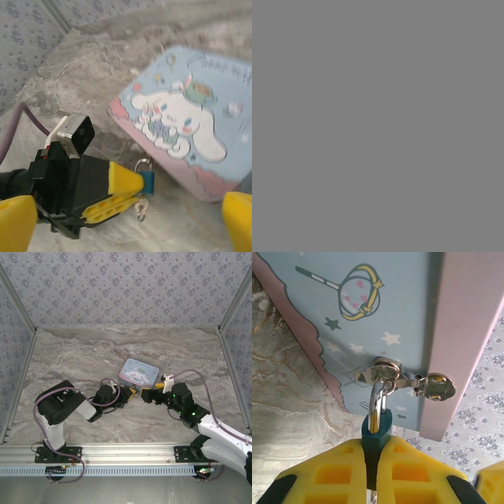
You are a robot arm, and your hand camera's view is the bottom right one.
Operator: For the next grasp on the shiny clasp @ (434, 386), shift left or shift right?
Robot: Right
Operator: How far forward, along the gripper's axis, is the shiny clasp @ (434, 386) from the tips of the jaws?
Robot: 1.0 cm
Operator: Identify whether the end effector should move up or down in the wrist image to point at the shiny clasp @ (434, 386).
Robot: Up
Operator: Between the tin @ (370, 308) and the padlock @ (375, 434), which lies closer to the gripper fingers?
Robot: The padlock
